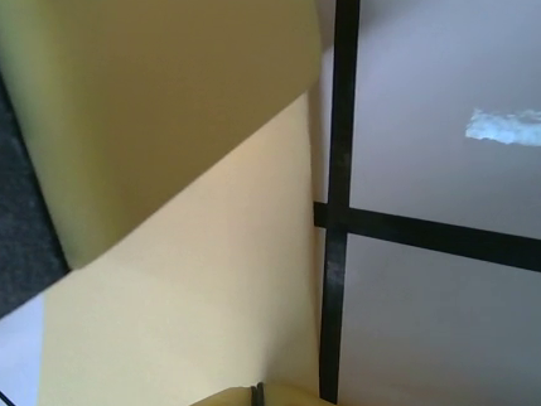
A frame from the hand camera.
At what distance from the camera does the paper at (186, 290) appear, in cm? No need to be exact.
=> ~10cm
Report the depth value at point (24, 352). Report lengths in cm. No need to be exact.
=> ~17cm
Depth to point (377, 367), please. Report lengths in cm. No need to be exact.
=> ~8cm
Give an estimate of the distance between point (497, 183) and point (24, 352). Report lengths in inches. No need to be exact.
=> ~7in
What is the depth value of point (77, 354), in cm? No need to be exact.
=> ~14cm
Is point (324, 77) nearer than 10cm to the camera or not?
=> yes
